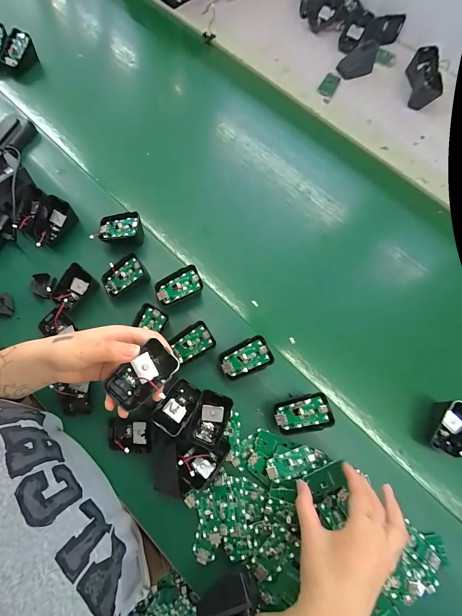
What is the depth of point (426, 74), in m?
0.50
